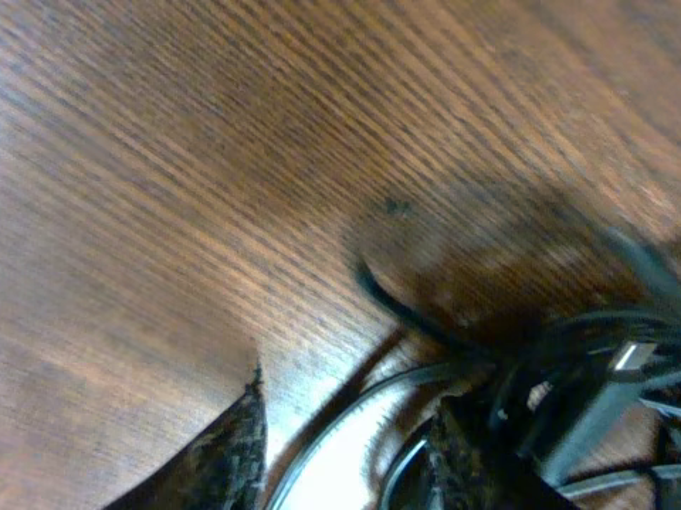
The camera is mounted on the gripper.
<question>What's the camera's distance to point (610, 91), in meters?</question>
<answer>Close to 0.09m.</answer>
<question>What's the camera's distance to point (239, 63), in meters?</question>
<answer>Close to 0.08m.</answer>
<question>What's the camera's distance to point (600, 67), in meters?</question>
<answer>Close to 0.08m.</answer>
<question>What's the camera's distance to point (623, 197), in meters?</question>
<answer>Close to 0.09m.</answer>
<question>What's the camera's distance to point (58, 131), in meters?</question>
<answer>Close to 0.08m.</answer>
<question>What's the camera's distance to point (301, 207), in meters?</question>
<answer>Close to 0.09m.</answer>
